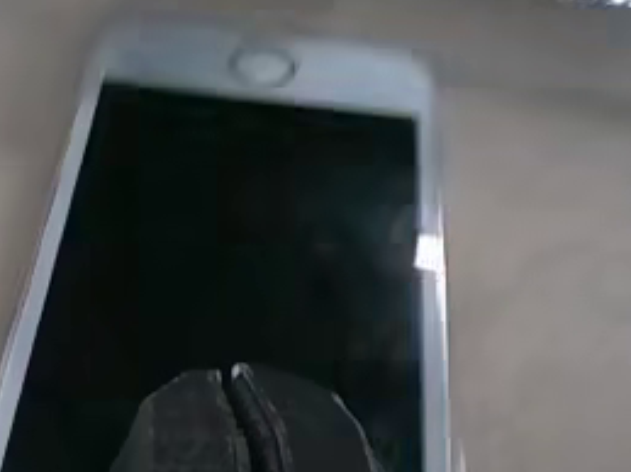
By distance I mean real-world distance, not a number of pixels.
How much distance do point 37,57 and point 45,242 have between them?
0.050 metres

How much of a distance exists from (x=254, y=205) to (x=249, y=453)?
0.272 ft

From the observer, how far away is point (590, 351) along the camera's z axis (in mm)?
148

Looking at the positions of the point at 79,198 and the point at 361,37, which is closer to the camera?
the point at 79,198

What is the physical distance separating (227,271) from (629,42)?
0.359 feet

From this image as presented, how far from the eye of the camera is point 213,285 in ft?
0.463

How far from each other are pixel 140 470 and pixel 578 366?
90 mm

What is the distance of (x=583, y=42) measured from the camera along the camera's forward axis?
20.9 centimetres

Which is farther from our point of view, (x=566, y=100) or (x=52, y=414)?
(x=566, y=100)

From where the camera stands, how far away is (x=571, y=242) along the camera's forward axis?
16.6 centimetres

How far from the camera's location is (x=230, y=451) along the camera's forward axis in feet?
0.242

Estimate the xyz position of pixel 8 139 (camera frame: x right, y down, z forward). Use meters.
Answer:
(-0.052, -0.017, 0.160)

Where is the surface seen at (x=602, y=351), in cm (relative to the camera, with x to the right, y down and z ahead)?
(4.1, 1.7, 14.9)

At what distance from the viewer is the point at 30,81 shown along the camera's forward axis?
0.565 ft

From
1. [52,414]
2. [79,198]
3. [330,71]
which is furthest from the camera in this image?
[330,71]

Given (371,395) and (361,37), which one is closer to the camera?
(371,395)

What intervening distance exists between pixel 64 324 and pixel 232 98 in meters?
0.058

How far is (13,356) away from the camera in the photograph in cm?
12.6

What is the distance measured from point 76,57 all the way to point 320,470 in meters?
0.128

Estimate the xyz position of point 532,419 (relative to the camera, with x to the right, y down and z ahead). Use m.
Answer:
(0.029, 0.025, 0.137)

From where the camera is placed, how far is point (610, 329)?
15.2 centimetres

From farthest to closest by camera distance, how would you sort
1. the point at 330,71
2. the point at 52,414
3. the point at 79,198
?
1. the point at 330,71
2. the point at 79,198
3. the point at 52,414

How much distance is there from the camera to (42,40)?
182mm
